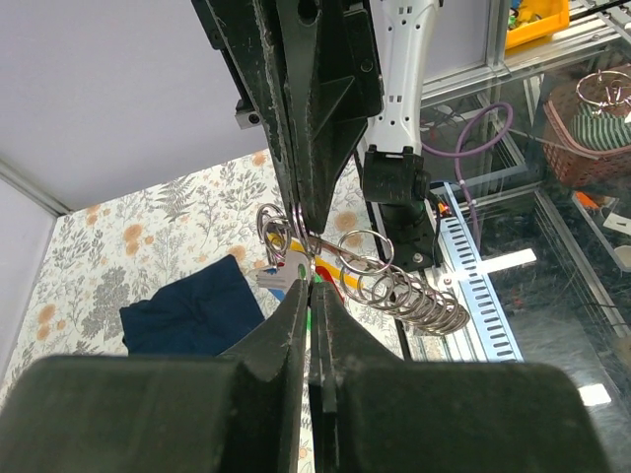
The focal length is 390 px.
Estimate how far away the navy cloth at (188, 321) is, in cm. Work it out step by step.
True size ≈ 22.5 cm
Edge pixels: (129, 351), (251, 290)
Size in the image = √((251 − 129)² + (351 − 290)²) = 136 px
Depth = focal length × true size ÷ size in the image = 390 × 22.5 ÷ 136 = 64.5 cm
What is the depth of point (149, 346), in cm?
58.8
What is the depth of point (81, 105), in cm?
72.8
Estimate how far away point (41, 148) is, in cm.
79.5
